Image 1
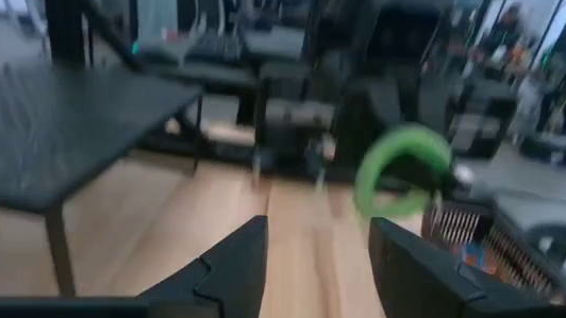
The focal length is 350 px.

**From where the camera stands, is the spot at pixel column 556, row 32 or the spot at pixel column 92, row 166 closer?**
The spot at pixel column 92, row 166

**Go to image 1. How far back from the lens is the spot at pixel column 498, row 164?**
3.33 metres

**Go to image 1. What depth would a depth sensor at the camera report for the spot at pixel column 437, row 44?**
0.23 metres

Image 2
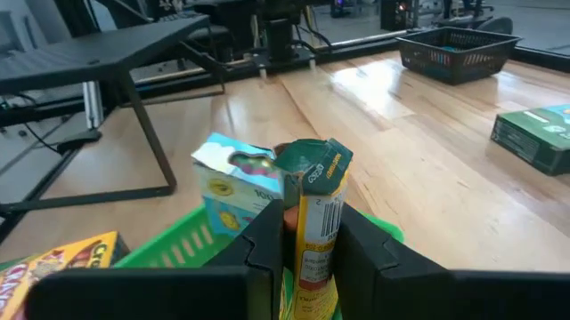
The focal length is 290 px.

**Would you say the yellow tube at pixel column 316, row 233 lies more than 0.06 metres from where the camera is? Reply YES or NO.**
YES

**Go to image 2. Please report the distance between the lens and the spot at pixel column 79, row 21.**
0.50 metres

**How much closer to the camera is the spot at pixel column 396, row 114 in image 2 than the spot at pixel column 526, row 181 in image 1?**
2.68 metres

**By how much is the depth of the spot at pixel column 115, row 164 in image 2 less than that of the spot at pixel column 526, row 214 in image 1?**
2.11 metres

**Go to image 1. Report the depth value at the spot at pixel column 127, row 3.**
4.97 metres

